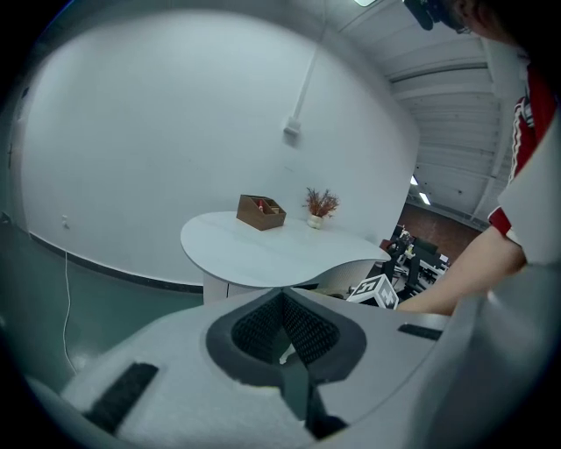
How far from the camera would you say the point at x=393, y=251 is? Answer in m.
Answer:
The camera is 1.016 metres from the point at x=393, y=251.
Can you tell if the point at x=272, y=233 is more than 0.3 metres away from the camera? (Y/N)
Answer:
Y
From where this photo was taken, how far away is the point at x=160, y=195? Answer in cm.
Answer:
Its depth is about 61.5 centimetres.
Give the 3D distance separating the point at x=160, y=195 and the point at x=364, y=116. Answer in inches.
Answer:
It's about 65.7 inches.
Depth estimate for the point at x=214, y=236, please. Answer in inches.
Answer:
Estimated at 15.7 inches.
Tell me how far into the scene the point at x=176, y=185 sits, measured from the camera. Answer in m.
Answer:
0.633 metres, roughly.
